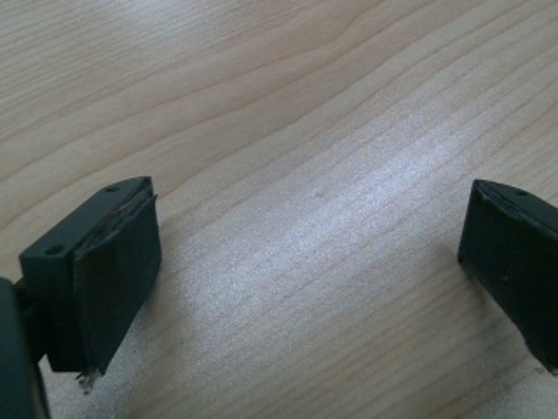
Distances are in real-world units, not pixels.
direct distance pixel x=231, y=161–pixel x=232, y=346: 2 inches
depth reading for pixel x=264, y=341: 4 inches
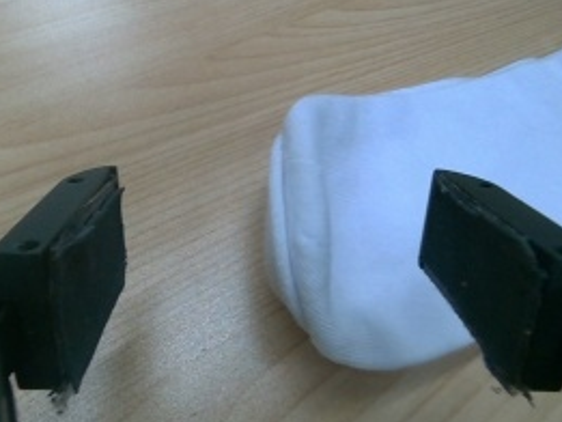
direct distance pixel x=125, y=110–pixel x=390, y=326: 4 inches
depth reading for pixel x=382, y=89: 7 inches
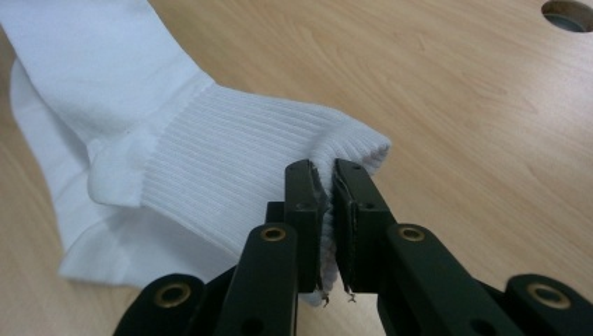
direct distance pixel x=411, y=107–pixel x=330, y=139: 5 inches
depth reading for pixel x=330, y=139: 5 inches
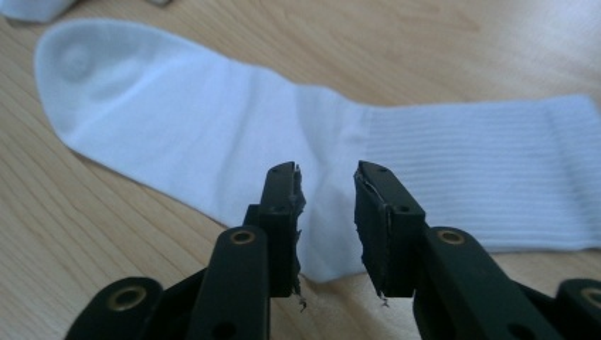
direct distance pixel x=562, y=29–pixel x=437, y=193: 5 inches
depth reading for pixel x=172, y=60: 7 inches
